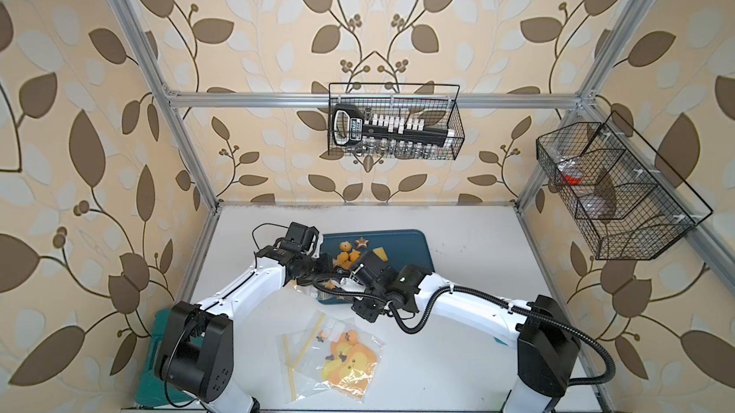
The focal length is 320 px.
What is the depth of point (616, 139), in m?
0.79
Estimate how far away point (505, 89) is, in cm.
92.5
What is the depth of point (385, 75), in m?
0.90
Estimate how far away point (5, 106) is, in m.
0.52
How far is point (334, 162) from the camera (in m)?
1.13
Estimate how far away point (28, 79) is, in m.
0.56
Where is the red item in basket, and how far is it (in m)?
(565, 179), 0.824 m
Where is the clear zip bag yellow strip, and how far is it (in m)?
(305, 350), 0.885 m
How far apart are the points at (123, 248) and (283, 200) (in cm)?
58.1
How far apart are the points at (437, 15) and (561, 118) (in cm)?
51.5
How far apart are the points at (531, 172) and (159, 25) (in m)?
1.22
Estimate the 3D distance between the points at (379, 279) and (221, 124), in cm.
73.4
